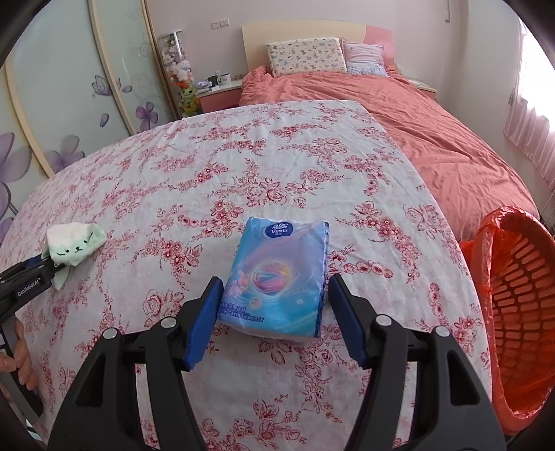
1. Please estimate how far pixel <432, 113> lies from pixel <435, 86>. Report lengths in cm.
approximately 163.5 cm
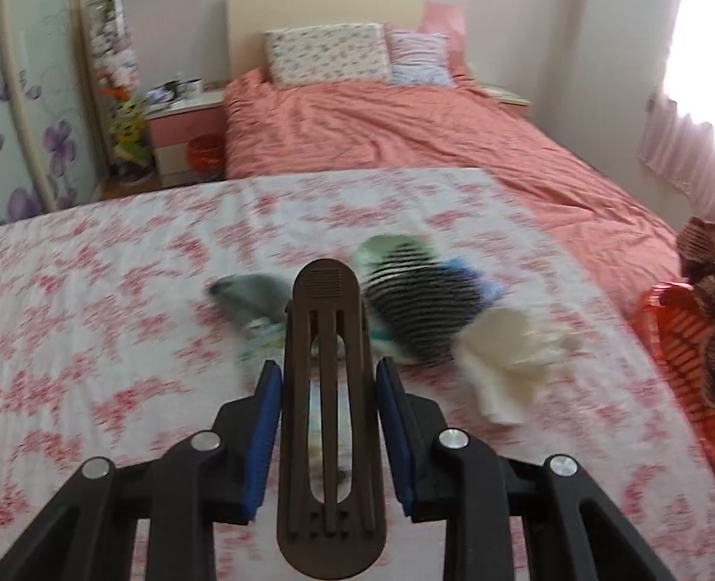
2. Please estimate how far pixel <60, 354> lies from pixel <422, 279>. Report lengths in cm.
approximately 29.1 cm
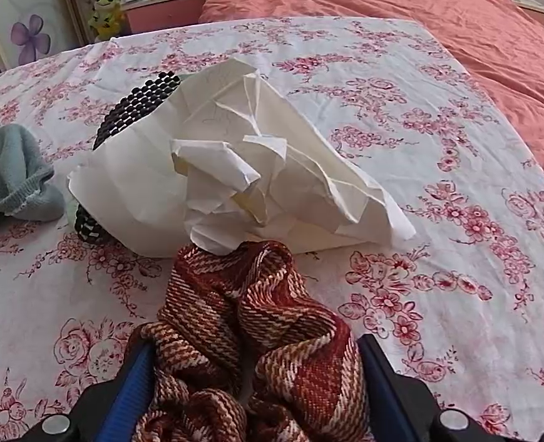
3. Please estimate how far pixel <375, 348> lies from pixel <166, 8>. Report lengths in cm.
approximately 192.1 cm
